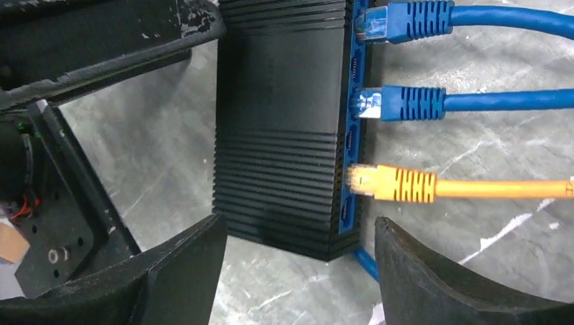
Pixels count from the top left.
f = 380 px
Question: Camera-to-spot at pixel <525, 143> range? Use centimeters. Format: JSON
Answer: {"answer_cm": 14.0}

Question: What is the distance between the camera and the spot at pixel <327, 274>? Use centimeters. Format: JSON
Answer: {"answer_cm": 18.2}

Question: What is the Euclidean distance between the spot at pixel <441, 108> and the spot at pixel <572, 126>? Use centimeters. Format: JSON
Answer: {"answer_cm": 5.2}

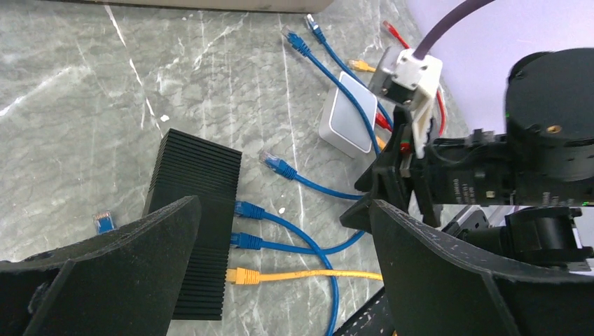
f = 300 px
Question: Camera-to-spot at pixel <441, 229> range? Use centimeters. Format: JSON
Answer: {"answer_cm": 46.5}

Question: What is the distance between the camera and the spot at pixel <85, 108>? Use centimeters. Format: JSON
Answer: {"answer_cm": 23.8}

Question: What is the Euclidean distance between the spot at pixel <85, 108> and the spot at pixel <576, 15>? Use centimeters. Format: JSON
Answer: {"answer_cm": 72.0}

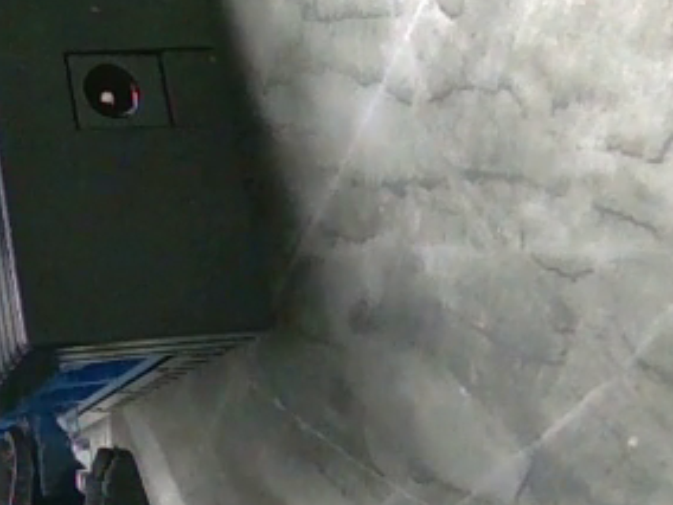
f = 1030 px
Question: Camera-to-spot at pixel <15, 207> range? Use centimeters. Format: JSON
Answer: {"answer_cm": 10.5}

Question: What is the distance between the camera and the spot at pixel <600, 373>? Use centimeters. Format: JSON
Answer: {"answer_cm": 8.7}

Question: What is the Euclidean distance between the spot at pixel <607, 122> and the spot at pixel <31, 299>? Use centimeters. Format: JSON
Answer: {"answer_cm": 5.7}

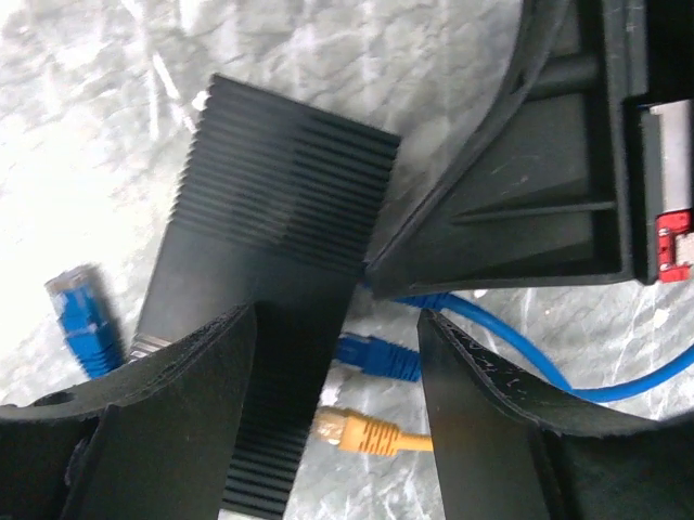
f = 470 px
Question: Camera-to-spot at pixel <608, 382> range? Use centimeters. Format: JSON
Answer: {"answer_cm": 23.7}

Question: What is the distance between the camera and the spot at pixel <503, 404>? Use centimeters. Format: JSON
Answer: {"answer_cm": 7.4}

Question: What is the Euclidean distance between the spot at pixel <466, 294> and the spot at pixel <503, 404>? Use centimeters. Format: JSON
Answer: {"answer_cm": 14.1}

